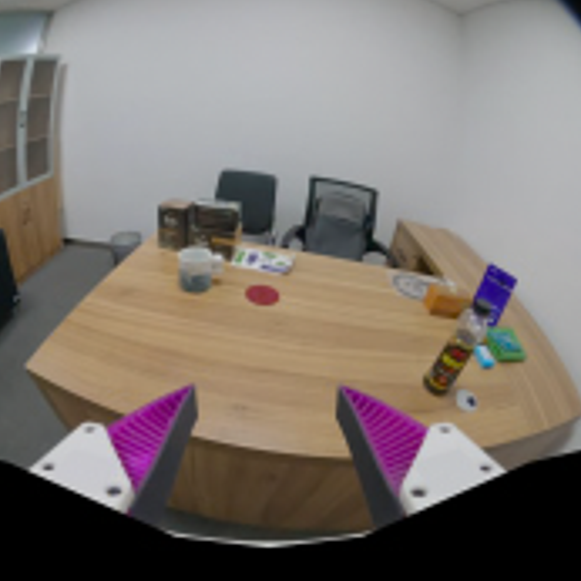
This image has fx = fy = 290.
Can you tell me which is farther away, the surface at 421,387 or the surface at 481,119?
the surface at 481,119
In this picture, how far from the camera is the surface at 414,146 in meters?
1.80 meters
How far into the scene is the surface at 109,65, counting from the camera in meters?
1.44 meters
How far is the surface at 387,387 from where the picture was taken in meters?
0.57 meters
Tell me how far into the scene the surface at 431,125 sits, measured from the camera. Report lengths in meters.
1.70 meters
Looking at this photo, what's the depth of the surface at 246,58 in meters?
1.52 meters
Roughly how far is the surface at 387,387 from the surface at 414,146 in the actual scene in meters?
1.88 meters
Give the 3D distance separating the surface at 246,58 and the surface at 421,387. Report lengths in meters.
2.11 meters
